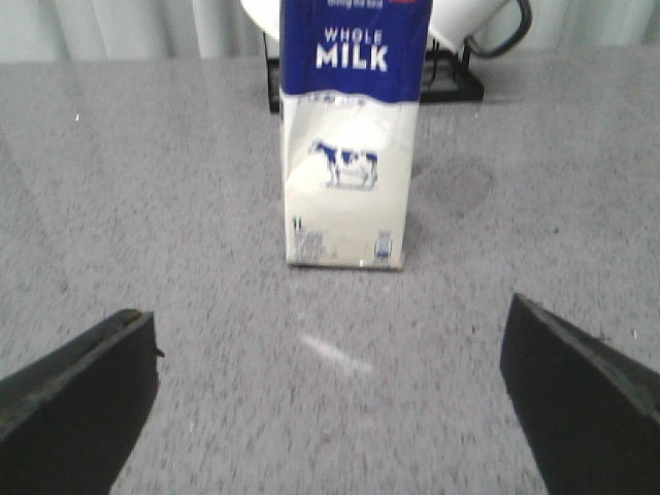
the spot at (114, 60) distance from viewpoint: 667 millimetres
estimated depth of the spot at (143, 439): 233 millimetres
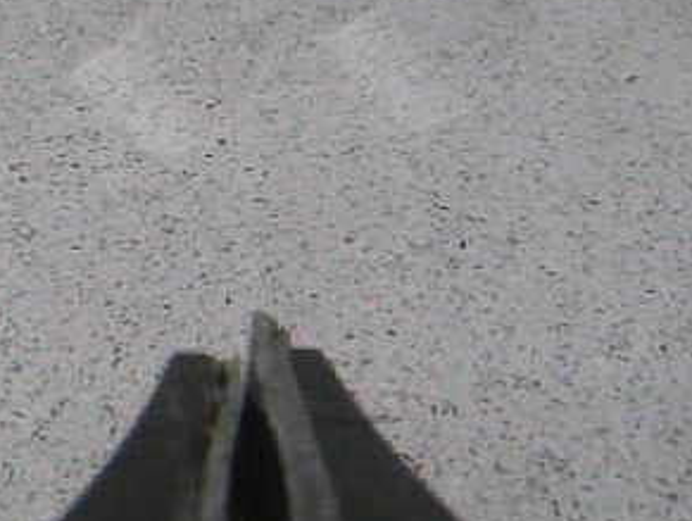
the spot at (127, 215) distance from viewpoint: 350 millimetres
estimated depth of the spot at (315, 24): 446 millimetres
